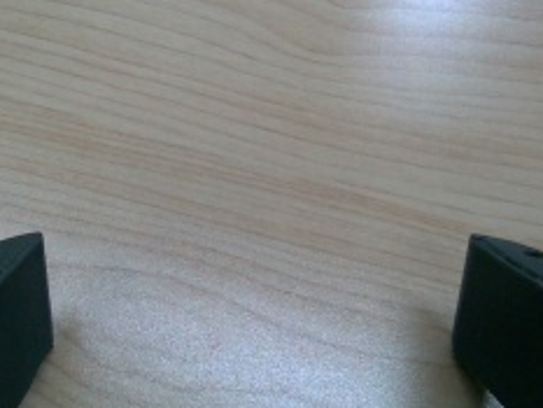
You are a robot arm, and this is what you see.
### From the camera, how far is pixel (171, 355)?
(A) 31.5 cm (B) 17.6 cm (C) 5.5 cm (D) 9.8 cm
D

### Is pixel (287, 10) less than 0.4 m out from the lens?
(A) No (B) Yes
B

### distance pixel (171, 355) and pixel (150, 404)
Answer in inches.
0.4 in

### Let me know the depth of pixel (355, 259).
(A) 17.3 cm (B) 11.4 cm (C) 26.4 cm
B

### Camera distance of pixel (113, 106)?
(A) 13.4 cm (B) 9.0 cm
A

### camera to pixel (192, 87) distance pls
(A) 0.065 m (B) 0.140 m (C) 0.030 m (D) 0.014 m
B

